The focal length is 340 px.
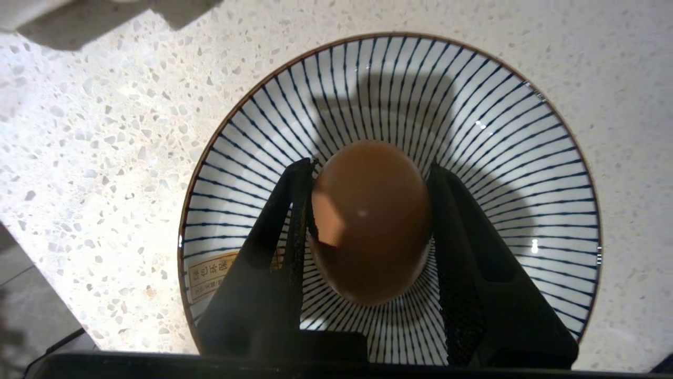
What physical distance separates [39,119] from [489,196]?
21.6 cm

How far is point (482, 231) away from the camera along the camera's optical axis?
0.311ft

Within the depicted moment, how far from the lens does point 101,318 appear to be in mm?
155

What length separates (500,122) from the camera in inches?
6.37

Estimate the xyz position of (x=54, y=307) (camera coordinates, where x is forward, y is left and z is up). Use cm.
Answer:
(90.7, 76.2, -31.7)

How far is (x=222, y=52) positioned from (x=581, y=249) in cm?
19.4

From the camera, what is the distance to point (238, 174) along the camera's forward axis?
146 mm

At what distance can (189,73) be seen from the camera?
0.528 ft

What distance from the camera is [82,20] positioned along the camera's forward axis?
0.505 ft

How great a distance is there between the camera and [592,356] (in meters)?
0.188

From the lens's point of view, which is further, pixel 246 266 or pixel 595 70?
pixel 595 70

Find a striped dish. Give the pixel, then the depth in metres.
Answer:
[505,157], 0.167 metres

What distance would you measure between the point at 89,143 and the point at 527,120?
0.203 metres

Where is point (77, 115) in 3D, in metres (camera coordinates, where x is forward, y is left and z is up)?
(0.154, 0.119, 0.034)

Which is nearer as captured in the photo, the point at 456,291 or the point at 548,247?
the point at 456,291

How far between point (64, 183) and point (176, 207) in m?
0.050

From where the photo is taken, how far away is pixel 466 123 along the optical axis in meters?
0.166

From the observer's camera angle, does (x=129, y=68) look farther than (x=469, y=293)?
Yes
